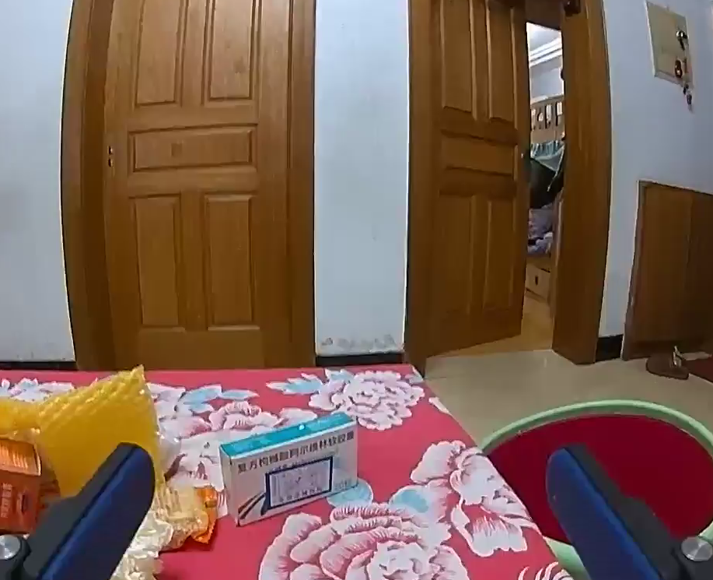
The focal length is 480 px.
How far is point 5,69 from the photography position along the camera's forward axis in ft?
4.503

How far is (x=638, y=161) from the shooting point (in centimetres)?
191.5

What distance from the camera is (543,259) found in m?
3.408

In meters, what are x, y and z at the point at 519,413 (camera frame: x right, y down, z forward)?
(0.585, 0.437, 1.594)

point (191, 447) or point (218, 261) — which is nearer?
point (191, 447)

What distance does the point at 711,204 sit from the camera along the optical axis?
197.7 centimetres

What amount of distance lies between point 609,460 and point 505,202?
2.047 m

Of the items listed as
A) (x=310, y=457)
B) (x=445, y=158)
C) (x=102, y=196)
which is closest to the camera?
(x=310, y=457)

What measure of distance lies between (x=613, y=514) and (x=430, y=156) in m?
1.786

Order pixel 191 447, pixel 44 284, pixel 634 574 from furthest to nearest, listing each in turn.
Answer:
pixel 44 284 → pixel 191 447 → pixel 634 574

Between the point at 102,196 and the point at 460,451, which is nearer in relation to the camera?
the point at 460,451

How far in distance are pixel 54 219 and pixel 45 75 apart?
1.901 feet

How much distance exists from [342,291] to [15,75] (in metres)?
1.608

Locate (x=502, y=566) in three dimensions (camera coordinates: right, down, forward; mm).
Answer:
(80, 147, 217)

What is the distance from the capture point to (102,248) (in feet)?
5.769

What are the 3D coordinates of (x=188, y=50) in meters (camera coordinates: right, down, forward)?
(-0.684, -0.993, 1.702)

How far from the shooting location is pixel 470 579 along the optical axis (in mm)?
209

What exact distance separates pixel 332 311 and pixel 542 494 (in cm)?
139.7

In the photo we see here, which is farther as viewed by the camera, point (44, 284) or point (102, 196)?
point (102, 196)

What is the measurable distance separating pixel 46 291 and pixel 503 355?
204.3 cm

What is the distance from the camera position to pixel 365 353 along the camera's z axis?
185.9cm

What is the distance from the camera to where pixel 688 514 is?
330mm

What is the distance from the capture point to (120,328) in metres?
1.864
